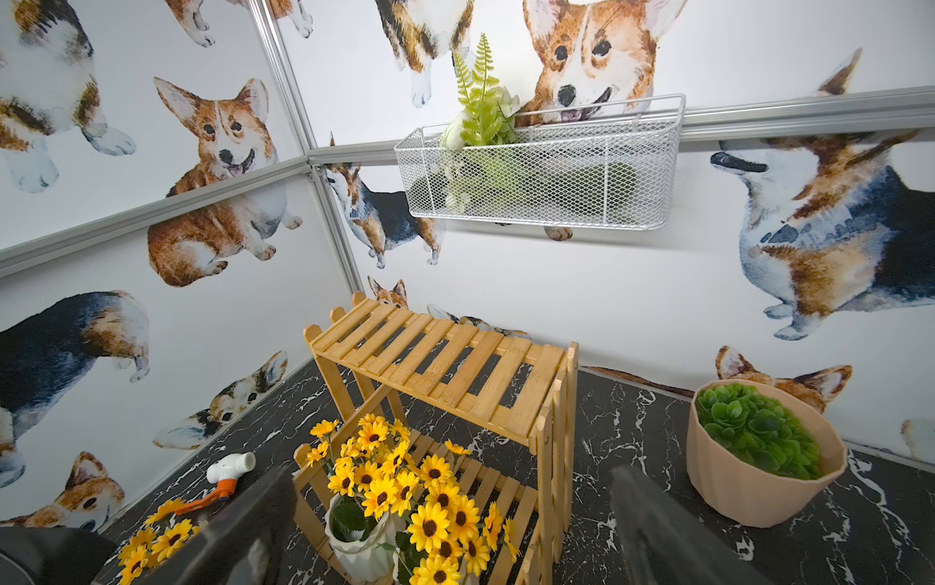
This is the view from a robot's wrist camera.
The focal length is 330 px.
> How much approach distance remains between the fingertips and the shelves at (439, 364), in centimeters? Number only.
20.0
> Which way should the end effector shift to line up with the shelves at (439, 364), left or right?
left
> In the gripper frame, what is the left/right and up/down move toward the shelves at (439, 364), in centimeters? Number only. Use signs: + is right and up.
(-1.6, -11.4)
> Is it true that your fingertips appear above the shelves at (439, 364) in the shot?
no
